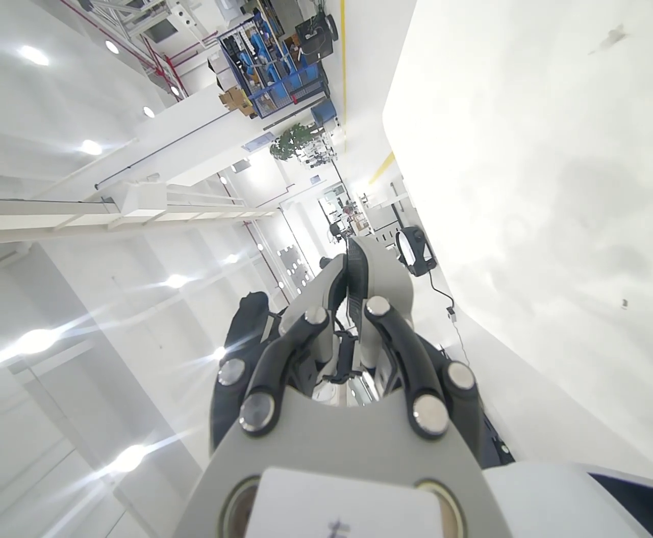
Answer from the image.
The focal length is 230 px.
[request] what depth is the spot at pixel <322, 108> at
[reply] 4.91m.
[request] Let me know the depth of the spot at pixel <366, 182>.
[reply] 5.19m.
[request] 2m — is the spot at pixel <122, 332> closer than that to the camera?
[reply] No.
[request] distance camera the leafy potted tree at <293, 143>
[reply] 5.38m.
